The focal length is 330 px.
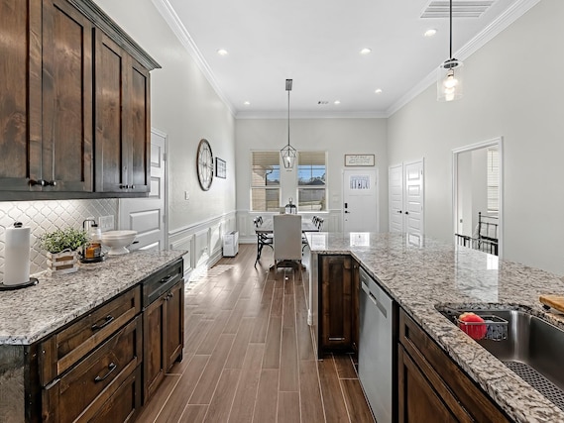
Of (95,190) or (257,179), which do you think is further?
(257,179)

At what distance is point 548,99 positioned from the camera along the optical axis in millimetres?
3313

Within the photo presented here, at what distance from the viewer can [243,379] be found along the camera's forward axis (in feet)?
7.96

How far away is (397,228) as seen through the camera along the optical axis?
26.0 ft

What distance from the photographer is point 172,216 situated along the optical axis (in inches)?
161

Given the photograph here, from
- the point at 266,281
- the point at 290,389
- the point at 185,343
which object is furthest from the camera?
the point at 266,281

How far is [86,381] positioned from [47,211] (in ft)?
3.63

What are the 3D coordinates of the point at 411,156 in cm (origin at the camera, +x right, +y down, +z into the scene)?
(278, -119, 705)

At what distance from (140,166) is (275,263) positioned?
3.75 m

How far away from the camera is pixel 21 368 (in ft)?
3.59

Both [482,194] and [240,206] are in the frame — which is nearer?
[482,194]

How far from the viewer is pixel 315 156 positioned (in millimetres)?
8764

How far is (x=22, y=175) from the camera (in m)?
1.43

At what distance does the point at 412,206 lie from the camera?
23.2 feet

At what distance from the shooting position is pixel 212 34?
443cm

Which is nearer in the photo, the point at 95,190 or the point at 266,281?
the point at 95,190

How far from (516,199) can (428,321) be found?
3.50 m

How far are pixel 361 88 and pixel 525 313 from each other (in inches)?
244

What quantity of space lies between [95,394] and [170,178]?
289cm

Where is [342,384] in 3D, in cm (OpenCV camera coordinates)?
(43, 124, 235)

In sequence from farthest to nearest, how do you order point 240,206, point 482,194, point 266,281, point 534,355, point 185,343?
point 240,206, point 482,194, point 266,281, point 185,343, point 534,355

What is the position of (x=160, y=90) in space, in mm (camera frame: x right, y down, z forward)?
(-1329, -1319, 3622)

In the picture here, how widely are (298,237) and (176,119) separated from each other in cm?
253
